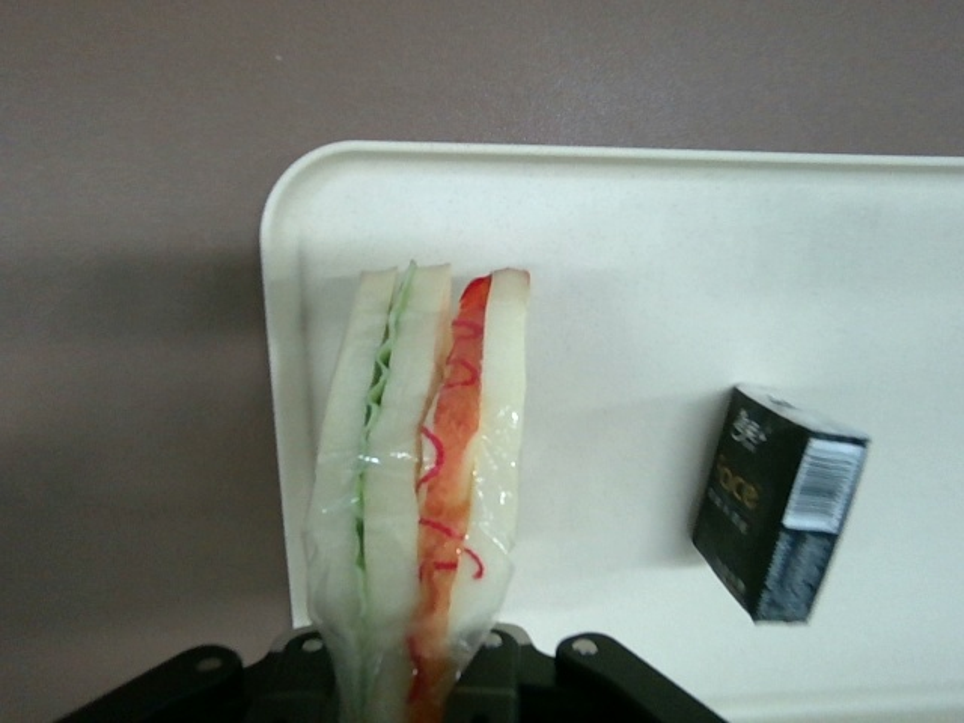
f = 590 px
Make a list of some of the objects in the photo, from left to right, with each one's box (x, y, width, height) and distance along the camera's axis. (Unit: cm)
white tray: [262, 143, 702, 578]; 23.1 cm
small black box: [693, 384, 176, 238]; 20.6 cm

